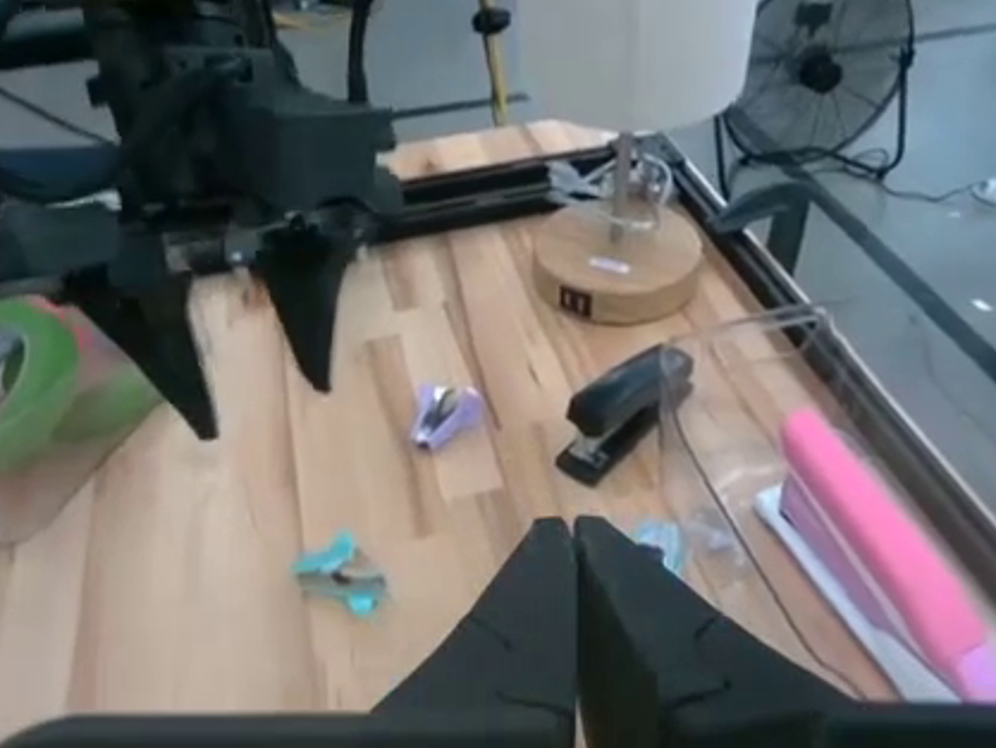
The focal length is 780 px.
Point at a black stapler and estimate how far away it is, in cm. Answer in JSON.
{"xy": [612, 409], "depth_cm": 49.4}
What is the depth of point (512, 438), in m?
0.550
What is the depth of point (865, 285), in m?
2.031
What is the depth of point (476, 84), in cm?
293.0
